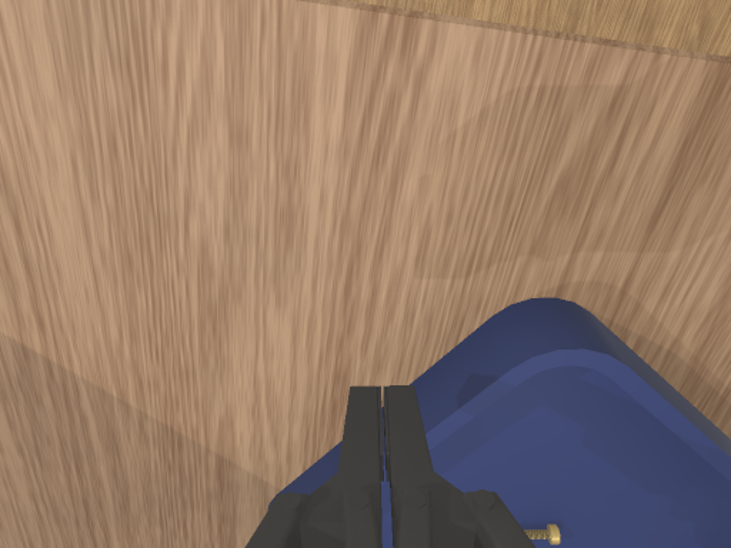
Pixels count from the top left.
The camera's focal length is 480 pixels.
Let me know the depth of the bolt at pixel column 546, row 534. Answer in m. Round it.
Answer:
0.26
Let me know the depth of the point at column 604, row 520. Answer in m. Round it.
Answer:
0.26
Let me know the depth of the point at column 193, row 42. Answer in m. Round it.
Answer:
0.16
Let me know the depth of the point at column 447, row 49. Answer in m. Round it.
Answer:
0.16
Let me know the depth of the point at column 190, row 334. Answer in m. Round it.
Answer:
0.22
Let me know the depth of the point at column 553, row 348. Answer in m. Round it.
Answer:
0.17
